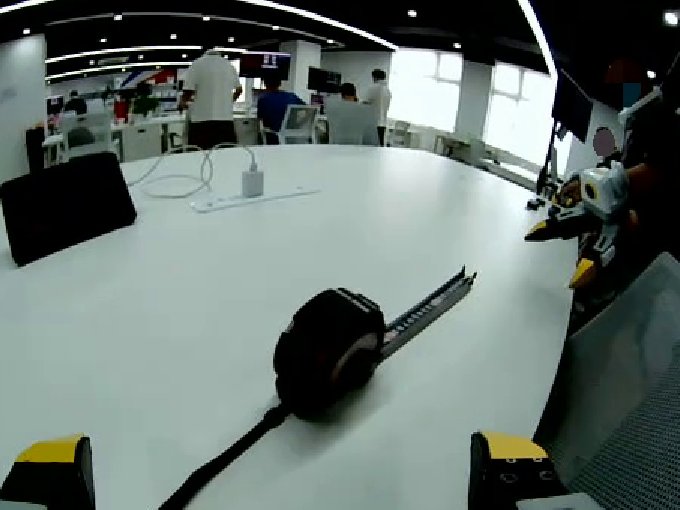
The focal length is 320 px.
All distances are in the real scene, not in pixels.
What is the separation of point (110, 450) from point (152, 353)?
10.4 centimetres

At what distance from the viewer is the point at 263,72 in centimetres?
361.9

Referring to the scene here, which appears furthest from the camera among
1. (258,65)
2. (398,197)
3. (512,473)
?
(258,65)

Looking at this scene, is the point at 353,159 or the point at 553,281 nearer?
the point at 553,281

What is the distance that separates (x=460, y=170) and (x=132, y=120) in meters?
3.14

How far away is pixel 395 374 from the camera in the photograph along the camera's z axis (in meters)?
0.27

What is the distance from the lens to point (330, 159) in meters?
1.13

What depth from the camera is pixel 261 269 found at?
15.43 inches

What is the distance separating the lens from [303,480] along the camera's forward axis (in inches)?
6.68

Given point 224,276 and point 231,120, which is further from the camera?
point 231,120

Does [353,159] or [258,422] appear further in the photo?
[353,159]

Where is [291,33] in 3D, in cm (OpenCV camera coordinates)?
(-81.1, -468.5, 549.8)

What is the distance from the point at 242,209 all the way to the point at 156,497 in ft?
1.66

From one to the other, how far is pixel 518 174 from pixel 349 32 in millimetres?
4505

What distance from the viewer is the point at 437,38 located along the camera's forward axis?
4.85 metres

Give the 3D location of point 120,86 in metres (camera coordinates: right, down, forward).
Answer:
(-4.139, -3.526, 4.589)

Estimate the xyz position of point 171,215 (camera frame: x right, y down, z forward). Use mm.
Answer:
(-296, -76, 511)

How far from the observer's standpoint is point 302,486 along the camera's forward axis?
0.17 meters

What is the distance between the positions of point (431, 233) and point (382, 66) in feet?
21.85

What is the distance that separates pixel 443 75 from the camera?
16.917ft

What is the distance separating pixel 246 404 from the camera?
217 mm

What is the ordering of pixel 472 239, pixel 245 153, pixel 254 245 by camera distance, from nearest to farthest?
pixel 254 245 < pixel 472 239 < pixel 245 153

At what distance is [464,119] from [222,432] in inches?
239.08
